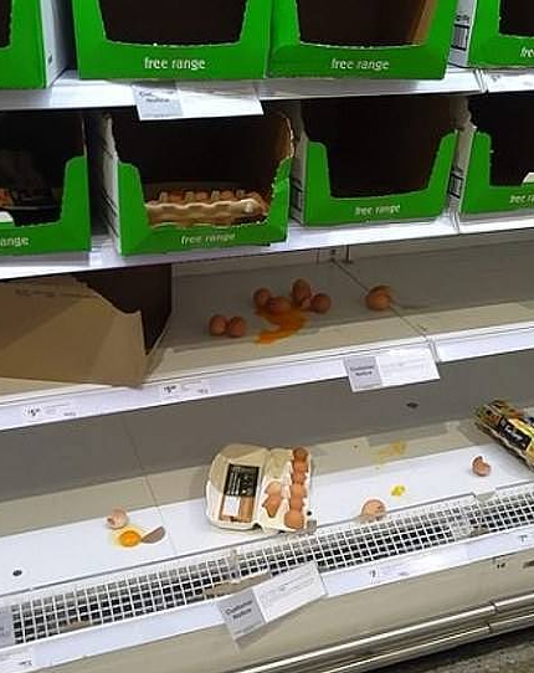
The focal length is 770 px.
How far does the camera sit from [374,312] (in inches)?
63.6

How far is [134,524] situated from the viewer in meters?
1.45

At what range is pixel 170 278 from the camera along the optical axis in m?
1.51

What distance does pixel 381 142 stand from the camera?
1573 millimetres

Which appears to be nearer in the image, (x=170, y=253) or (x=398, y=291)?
(x=170, y=253)

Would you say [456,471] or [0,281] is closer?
[0,281]

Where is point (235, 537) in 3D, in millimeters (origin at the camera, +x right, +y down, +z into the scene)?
(-60, 376, 1436)

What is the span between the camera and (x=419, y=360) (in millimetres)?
1475

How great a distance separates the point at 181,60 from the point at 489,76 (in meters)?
0.51

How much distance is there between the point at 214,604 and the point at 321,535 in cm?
25

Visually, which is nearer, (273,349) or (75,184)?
(75,184)

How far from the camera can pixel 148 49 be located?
3.35ft

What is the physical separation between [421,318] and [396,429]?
0.98 feet

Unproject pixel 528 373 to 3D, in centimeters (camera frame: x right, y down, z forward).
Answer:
(67, 9, 199)

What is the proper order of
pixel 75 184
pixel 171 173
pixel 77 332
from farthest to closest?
pixel 171 173
pixel 77 332
pixel 75 184

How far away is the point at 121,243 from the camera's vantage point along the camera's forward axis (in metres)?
1.12

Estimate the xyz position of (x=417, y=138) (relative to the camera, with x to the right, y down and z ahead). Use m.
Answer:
(0.28, -0.36, 1.42)

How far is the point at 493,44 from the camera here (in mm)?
1204

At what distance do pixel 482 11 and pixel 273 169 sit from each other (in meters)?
0.39

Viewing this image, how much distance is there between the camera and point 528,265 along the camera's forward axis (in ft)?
6.17

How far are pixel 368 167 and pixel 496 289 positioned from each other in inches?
16.4

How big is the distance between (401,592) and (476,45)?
0.99 meters

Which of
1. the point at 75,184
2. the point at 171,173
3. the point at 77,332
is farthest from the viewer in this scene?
the point at 171,173
